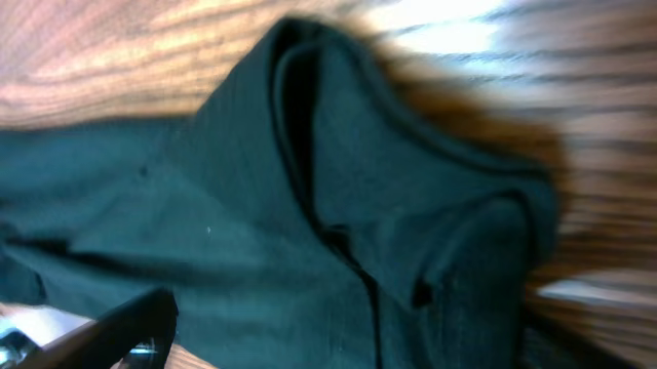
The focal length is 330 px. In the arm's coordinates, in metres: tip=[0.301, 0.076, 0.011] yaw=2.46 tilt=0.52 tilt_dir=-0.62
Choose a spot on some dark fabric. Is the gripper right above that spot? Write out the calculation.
Dark fabric: pixel (343, 236)
Spot straight below the gripper: (353, 268)
Error right in the image ≈ -0.005 m
Error up in the image ≈ 0.010 m
Image right, in the arm's axes = (cos(yaw), sin(yaw)) = (cos(2.46), sin(2.46)) = (-0.777, 0.630)
Image up, in the arm's axes = (-sin(yaw), cos(yaw)) = (-0.630, -0.777)
Move = error right × image right + error up × image up = -0.005 × (-0.777, 0.630) + 0.010 × (-0.630, -0.777) = (-0.002, -0.011) m
Target = tip + move = (0.301, 0.076) + (-0.002, -0.011) = (0.299, 0.065) m
Distance to move = √((-0.002)² + (-0.011)²) = 0.011 m
Lined up (within 0.02 m)? 0.011 < 0.02, so yes
